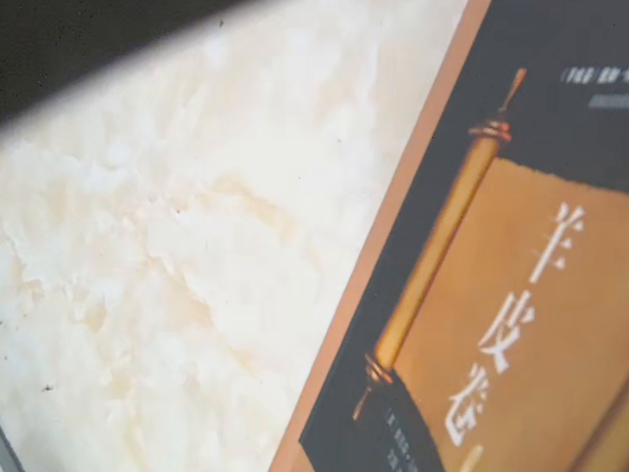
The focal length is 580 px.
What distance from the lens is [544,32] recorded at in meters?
0.156

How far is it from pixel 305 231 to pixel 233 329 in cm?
4.9

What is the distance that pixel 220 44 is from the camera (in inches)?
9.37

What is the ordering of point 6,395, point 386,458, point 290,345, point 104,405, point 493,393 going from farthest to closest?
1. point 6,395
2. point 104,405
3. point 290,345
4. point 386,458
5. point 493,393

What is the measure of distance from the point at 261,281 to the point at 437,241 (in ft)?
0.241

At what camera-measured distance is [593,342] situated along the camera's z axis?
0.138 metres

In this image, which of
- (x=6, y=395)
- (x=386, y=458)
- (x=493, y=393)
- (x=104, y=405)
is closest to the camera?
(x=493, y=393)

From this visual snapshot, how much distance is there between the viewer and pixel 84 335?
28.3 cm

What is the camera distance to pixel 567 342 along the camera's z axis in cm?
14.3

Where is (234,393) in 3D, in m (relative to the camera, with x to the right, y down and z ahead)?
(-0.031, 0.057, 0.221)

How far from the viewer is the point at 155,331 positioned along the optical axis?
0.251 meters

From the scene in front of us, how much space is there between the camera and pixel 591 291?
0.458 ft

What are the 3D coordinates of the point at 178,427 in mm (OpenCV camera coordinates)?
(-57, 75, 238)

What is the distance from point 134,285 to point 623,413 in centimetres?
20.1

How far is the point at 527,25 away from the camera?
0.159 m

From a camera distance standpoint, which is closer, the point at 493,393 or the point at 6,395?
the point at 493,393

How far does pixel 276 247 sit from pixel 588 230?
0.107 m

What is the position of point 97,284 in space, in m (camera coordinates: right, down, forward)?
(-0.106, 0.023, 0.280)

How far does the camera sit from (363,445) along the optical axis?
0.594 ft

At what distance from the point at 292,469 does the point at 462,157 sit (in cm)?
11.4

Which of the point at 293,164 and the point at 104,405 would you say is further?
the point at 104,405

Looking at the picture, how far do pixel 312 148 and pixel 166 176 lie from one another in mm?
80

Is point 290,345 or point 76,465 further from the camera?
point 76,465
